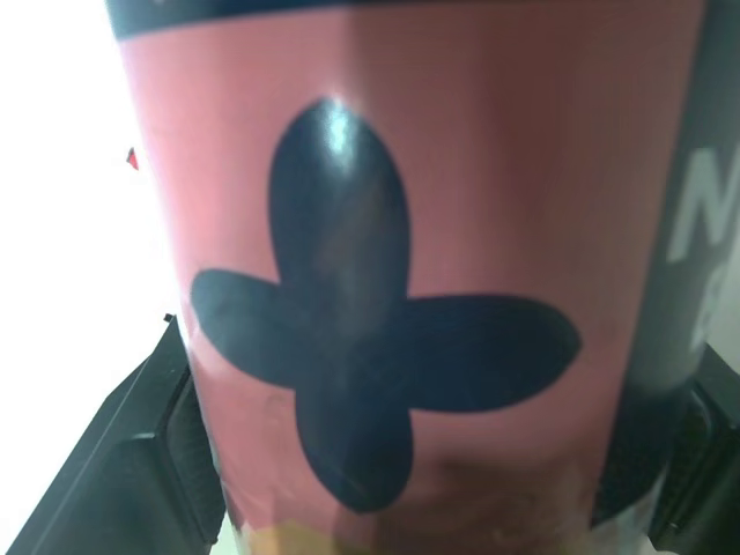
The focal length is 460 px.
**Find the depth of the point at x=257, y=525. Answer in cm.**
It's 6.1 centimetres away.

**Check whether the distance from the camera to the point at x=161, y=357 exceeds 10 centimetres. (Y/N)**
N

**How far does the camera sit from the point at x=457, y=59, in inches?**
Maybe 1.4 inches.

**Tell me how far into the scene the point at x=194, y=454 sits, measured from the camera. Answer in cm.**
I'd estimate 6.2 centimetres.

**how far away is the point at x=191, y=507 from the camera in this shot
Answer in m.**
Depth: 0.063 metres.

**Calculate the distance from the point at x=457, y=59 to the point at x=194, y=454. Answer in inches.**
The distance is about 2.3 inches.

